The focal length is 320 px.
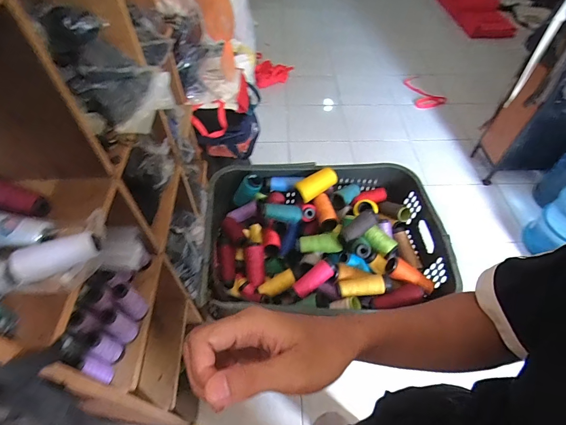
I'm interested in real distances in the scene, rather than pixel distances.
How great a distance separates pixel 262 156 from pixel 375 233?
4.026 feet

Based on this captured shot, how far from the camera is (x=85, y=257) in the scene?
49.1cm

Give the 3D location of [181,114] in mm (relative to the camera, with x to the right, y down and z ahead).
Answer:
(-376, -362, 1203)

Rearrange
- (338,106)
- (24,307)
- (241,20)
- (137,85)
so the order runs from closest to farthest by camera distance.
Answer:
(24,307) < (137,85) < (241,20) < (338,106)

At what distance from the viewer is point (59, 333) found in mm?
450

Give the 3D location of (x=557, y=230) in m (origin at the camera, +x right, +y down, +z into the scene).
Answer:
(1.178, 0.075, 1.391)

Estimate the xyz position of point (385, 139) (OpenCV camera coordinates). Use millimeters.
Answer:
(679, -482, 2140)

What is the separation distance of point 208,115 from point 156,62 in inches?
18.29

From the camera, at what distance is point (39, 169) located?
589mm

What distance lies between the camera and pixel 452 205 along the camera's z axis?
177.3cm

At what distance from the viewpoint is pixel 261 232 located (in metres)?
0.836

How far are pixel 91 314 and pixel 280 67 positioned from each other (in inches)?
85.33

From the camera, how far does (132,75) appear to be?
71.9cm

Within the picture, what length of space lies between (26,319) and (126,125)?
0.439 meters

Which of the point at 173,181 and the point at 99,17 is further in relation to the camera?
the point at 173,181

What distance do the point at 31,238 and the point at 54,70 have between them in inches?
9.99

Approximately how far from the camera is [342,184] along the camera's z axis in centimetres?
92.4

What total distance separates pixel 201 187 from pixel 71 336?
0.812 metres

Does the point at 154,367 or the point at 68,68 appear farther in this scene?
the point at 154,367

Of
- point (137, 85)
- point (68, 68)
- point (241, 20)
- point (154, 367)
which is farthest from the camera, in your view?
point (241, 20)

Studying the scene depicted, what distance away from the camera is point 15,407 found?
41.7 centimetres

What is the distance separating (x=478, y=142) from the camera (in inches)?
71.33

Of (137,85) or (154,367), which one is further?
(154,367)
